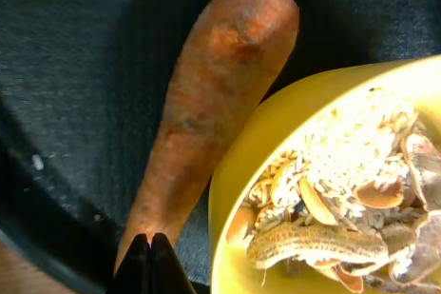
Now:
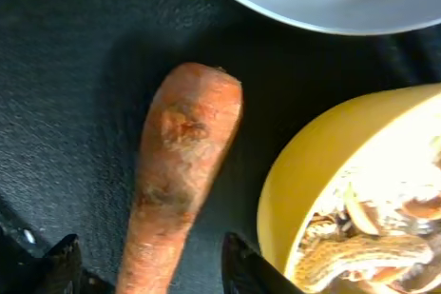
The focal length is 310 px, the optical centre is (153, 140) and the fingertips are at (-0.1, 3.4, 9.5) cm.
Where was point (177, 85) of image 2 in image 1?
out of view
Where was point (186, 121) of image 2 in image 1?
[238, 40]
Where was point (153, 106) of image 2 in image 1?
[198, 25]
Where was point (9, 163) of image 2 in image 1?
[23, 77]
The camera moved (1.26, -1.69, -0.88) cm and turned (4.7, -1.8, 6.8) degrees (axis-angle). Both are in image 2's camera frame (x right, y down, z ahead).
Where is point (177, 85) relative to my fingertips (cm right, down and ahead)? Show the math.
Same point in image 1: out of view, so can't triangulate
Depth by eye ~ 9.4 cm
Right of the camera = (x - centre x) * depth / focal length = (177 - 153) * 9.4 / 310 = 0.7 cm
Down from the camera = (y - centre y) * depth / focal length = (85 - 140) * 9.4 / 310 = -1.7 cm
Offset = (right, down, depth) - fingertips = (0.7, -1.7, 9.4) - (-0.1, 3.4, 9.5) = (0.8, -5.1, -0.1) cm
Would the fingertips close on that exact spot? no
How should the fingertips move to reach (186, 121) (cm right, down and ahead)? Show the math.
Same point in image 1: (238, 40)
Lens distortion: small
With the camera's turn undone = (238, 40) rotated by (-4.7, 1.8, -6.8) degrees = (236, 57)
Disparity in y = 57 - 121 = -64 px
Pixels from centre = 57 - 140 = -83 px
Depth = (focal length * move down - pixels from centre * move ahead) / disparity = (310 * (-1.69) - (-83) * (-0.88)) / (-64) = (-523.9 - 73.04) / (-64) = -596.94 / (-64) = 9.3 cm
Right of the camera = (x - centre x) * depth / focal length = (186 - 153) * 9.3 / 310 = 1.0 cm
Down from the camera = (y - centre y) * depth / focal length = (121 - 140) * 9.3 / 310 = -0.6 cm
Offset = (right, down, depth) - fingertips = (1.0, -0.6, 9.3) - (-0.1, 3.4, 9.5) = (1.1, -4.0, -0.2) cm
Would the fingertips close on that exact spot? no
